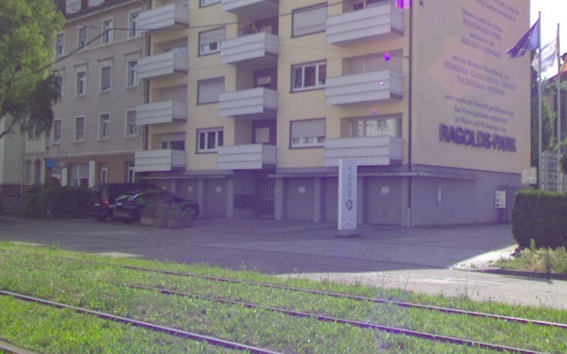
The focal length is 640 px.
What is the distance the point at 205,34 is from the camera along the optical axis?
125ft

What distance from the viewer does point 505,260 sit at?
49.4 ft

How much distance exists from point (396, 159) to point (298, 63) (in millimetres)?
8095

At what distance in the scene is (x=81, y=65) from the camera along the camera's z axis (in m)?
47.4

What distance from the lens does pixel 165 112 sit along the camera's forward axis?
1519 inches

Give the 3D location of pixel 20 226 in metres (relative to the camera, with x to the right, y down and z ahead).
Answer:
(-13.37, 2.47, 34.70)

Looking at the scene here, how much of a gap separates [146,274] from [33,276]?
1820 mm

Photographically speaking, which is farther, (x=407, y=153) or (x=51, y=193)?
(x=51, y=193)

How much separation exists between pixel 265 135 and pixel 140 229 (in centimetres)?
912

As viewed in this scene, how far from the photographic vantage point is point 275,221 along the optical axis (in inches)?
1309

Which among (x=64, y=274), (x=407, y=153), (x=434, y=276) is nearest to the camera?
(x=64, y=274)

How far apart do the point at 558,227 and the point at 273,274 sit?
8.54m

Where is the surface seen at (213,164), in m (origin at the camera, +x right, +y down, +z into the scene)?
(-3.85, -0.67, 36.97)

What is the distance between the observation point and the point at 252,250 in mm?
20032

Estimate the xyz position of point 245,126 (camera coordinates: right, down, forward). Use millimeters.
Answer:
(-2045, -2742, 36541)

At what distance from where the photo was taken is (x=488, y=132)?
106 feet

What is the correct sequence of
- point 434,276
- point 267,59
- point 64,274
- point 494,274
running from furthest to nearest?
1. point 267,59
2. point 494,274
3. point 434,276
4. point 64,274

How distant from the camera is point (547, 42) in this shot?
66.7ft

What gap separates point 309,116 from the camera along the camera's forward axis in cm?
3189

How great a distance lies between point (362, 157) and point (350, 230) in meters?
5.30

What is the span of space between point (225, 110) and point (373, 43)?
31.2ft
